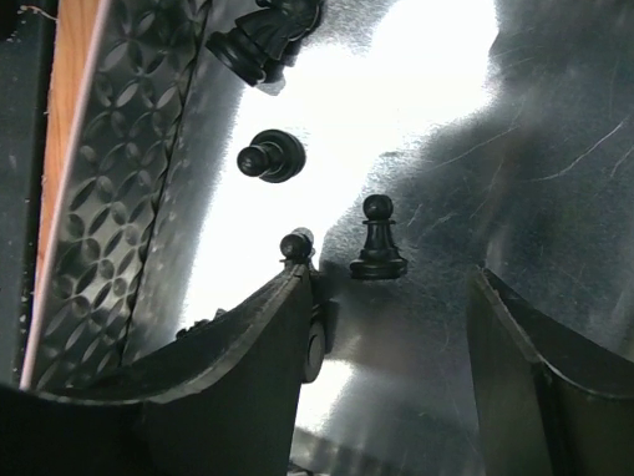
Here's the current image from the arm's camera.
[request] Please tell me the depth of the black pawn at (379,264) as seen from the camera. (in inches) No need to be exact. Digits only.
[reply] 6
